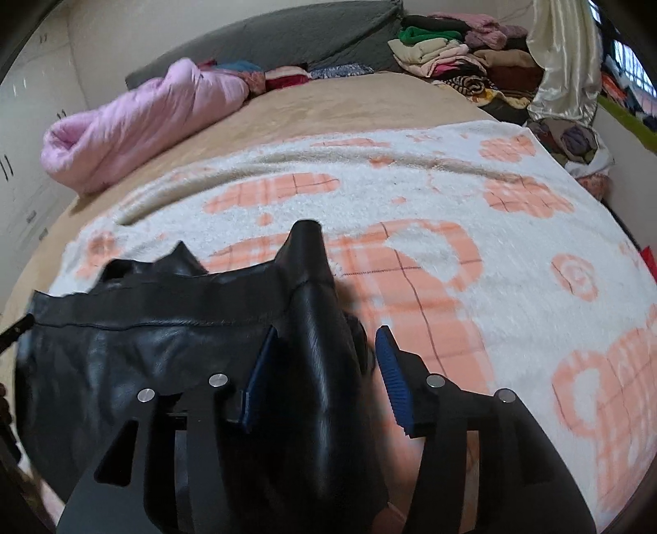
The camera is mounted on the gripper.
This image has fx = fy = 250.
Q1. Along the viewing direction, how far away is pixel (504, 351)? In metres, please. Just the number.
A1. 0.133

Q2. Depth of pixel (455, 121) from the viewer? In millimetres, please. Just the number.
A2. 434

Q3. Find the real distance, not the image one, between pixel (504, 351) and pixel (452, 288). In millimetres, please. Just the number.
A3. 62

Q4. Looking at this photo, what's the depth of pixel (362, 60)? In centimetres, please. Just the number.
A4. 121.3

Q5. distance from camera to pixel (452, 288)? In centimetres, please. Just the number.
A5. 17.4

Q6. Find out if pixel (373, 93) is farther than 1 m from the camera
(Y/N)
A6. N

